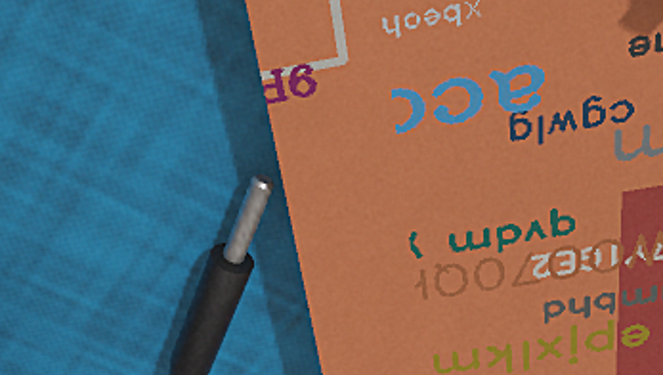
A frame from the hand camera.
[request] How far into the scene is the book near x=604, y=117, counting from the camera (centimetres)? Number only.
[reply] 15.1
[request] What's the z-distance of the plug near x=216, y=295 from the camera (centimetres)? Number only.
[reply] 16.5
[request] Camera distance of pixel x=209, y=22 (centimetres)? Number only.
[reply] 14.4
